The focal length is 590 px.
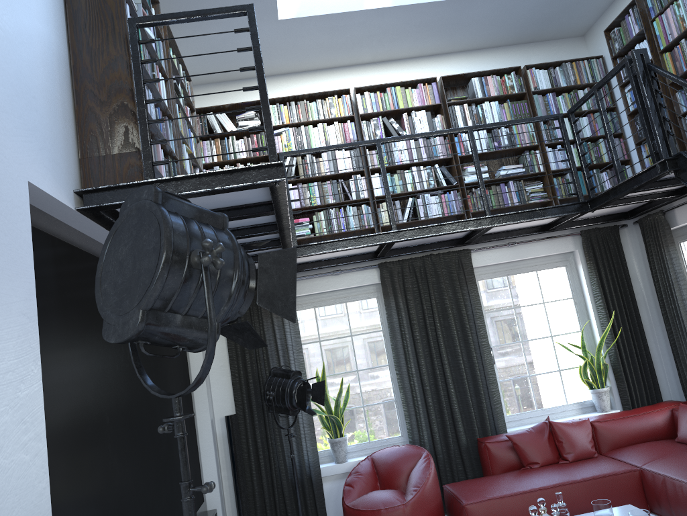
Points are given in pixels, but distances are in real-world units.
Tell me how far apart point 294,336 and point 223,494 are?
5.01 ft

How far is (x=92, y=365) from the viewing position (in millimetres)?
2906

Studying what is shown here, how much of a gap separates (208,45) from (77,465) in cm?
399

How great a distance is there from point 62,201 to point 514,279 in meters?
4.71

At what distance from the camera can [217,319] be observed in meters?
1.45

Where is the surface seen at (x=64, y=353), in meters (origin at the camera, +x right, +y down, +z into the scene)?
(-1.22, 0.52, 2.59)

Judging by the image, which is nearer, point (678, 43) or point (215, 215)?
point (215, 215)

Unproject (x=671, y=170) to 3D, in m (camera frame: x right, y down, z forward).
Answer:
(2.24, -0.43, 4.06)

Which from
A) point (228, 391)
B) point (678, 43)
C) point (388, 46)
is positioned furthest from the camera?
point (388, 46)

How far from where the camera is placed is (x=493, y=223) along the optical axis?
512cm

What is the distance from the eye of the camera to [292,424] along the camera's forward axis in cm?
500

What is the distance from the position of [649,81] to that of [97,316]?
3940 mm

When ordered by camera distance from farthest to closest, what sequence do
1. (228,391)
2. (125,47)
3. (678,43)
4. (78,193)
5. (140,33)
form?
(228,391) > (678,43) > (140,33) > (125,47) > (78,193)

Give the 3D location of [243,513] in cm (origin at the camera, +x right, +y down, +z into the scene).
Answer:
(-87, 243, 517)

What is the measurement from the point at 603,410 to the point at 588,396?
225mm

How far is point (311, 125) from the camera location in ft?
19.3

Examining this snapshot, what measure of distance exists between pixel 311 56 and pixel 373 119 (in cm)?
89

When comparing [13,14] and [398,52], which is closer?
[13,14]

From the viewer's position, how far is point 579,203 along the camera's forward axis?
5198 millimetres

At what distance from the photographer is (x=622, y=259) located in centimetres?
598

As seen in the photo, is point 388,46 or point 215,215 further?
point 388,46

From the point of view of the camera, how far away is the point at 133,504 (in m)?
3.20

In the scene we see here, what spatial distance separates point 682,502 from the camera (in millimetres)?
4126
